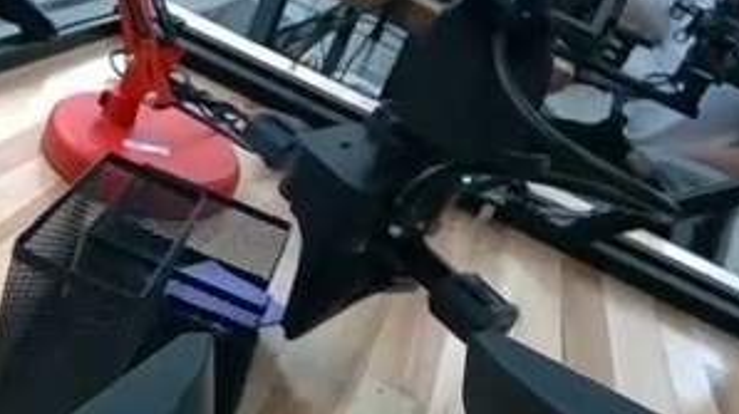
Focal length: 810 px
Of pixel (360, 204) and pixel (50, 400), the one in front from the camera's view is pixel (50, 400).
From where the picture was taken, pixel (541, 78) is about 13.7 inches away.
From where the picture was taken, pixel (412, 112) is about 14.4 inches away.
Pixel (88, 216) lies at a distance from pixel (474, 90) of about 7.1 inches.
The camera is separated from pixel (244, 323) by 16.2 inches.
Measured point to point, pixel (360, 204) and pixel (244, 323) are 3.7 inches apart.
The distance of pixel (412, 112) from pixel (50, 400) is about 7.9 inches.
